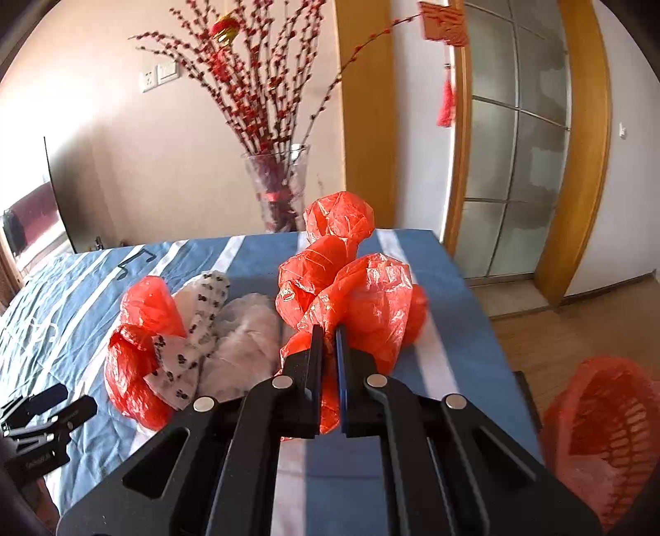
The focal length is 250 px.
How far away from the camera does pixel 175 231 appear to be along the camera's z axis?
2.840 feet

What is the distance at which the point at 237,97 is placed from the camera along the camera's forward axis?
32.3 cm

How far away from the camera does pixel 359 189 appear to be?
77.3 cm

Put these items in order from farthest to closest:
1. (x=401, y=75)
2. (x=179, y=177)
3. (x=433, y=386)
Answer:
(x=179, y=177), (x=401, y=75), (x=433, y=386)

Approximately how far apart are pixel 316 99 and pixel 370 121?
170 millimetres

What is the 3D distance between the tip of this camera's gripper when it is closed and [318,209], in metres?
0.092

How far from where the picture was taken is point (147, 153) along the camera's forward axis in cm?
67.5

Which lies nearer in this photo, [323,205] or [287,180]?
[323,205]

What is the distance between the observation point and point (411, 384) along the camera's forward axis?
0.198 meters

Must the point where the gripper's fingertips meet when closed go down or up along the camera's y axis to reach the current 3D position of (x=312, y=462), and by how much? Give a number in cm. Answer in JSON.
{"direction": "down", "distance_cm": 10.6}

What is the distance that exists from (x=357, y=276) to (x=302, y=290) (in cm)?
3.0

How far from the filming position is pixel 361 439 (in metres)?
0.160

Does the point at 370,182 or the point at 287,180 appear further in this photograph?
the point at 370,182

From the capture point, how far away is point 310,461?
147 millimetres

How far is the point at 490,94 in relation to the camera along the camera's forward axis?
77.9cm

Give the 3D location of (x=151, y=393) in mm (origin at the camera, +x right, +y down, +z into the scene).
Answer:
(-142, 100, 148)

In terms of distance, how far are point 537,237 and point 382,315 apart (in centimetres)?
169.1

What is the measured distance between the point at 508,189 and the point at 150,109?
1625 millimetres

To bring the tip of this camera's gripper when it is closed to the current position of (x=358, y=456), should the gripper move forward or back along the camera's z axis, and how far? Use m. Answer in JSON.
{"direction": "forward", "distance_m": 0.020}

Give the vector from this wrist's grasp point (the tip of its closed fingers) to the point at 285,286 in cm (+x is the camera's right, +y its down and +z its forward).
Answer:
(-2.6, -2.6, 1.5)

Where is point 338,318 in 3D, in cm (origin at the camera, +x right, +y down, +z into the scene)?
(0.4, 2.2, 10.8)

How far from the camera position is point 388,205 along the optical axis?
80.1 centimetres

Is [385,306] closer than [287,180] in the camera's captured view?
Yes

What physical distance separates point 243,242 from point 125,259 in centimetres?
28.6

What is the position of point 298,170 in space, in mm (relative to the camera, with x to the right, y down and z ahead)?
(-60, -185, 458)

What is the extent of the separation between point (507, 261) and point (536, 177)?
55.6cm

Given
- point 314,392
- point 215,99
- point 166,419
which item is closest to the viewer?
point 314,392
